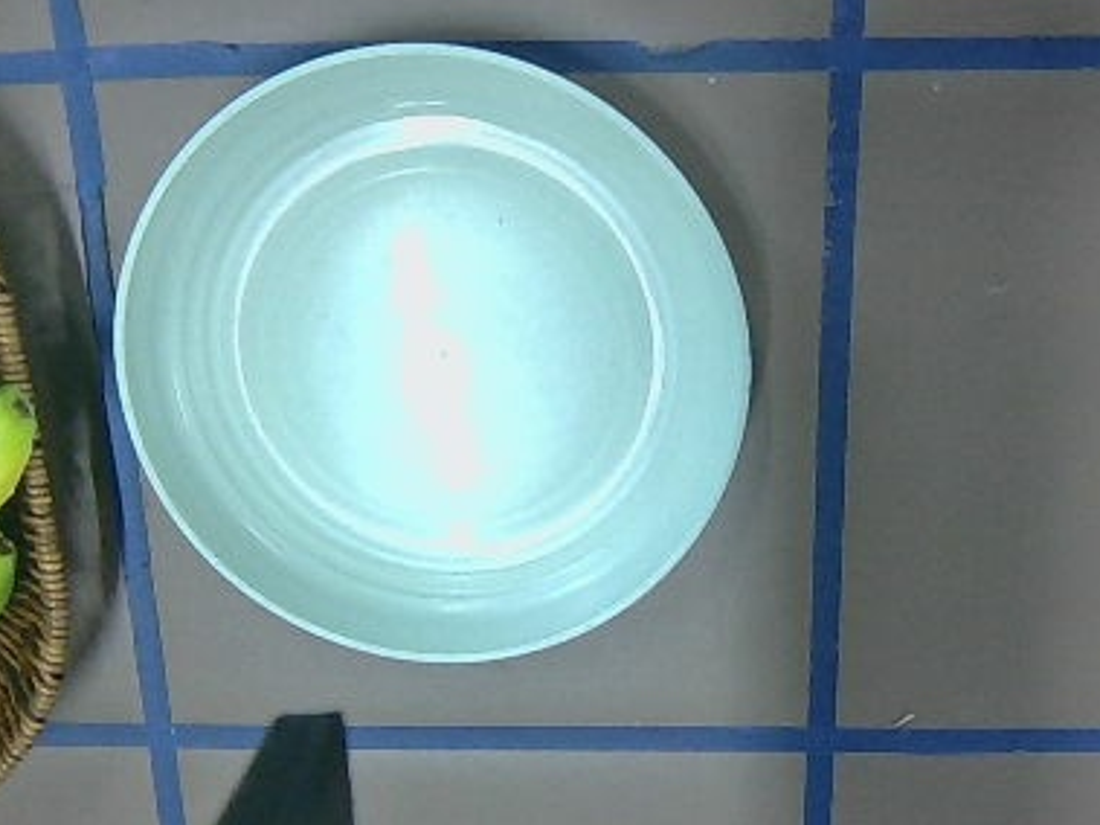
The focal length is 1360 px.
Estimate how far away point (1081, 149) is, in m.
0.419
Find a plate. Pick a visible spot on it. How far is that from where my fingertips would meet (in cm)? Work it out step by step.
Where the fingertips would meet: pixel (756, 738), depth ~ 15.9 cm
Plate: pixel (433, 352), depth ~ 43.6 cm
Ahead = object depth - fingertip depth = 43.6 - 15.9 = 27.7 cm
Right of the fingertips ~ -8.4 cm
Down from the fingertips ~ -5.6 cm
Total distance = sqrt(ahead**2 + right**2 + down**2) = sqrt(27.7**2 + (-8.4)**2 + (-5.6)**2) = 29.5 cm
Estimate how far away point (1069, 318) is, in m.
0.435
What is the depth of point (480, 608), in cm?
45.1
